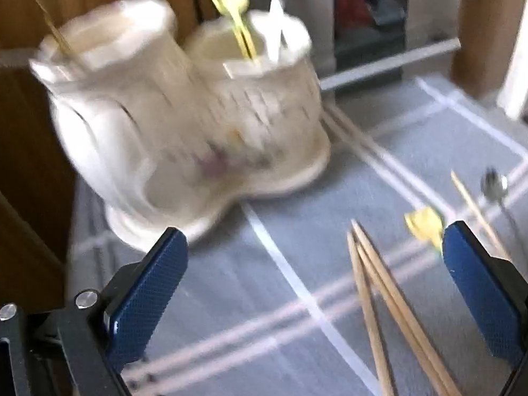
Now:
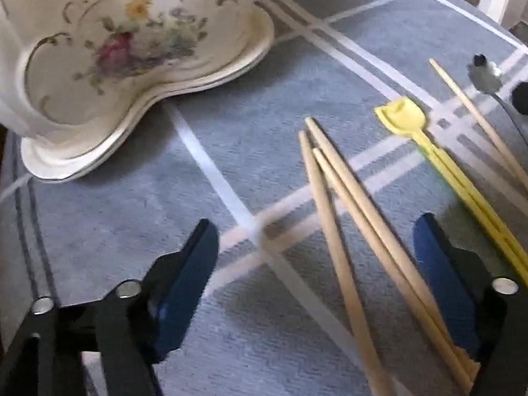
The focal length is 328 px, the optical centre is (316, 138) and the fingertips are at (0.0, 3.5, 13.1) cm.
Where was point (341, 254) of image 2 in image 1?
[373, 323]
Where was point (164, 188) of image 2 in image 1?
[240, 267]
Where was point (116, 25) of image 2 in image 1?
[218, 145]
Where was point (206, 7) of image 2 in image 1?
[286, 137]
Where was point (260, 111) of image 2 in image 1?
[316, 213]
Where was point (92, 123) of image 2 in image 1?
[182, 210]
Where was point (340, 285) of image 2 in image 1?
[371, 345]
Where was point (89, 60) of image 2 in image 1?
[193, 168]
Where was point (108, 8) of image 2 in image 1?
[213, 133]
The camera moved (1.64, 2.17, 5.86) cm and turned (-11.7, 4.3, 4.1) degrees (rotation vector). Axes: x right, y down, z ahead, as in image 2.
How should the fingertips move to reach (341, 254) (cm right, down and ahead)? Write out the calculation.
Match in image 1: (373, 323)
Lens distortion: too large to triangulate
Estimated depth ≈ 13.6 cm
Right of the camera ≈ 1.1 cm
Down from the camera ≈ 5.0 cm
Offset = (right, down, depth) - fingertips = (1.1, 5.0, 13.6) - (0.0, 3.5, 13.1) = (1.1, 1.5, 0.5) cm
Between the fingers? maybe
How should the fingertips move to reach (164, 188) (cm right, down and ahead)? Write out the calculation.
Match in image 1: (240, 267)
Lens distortion: too large to triangulate
Estimated depth ≈ 15.7 cm
Right of the camera ≈ -7.9 cm
Down from the camera ≈ 2.6 cm
Offset = (right, down, depth) - fingertips = (-7.9, 2.6, 15.7) - (0.0, 3.5, 13.1) = (-7.9, -0.9, 2.6) cm
Between the fingers? no
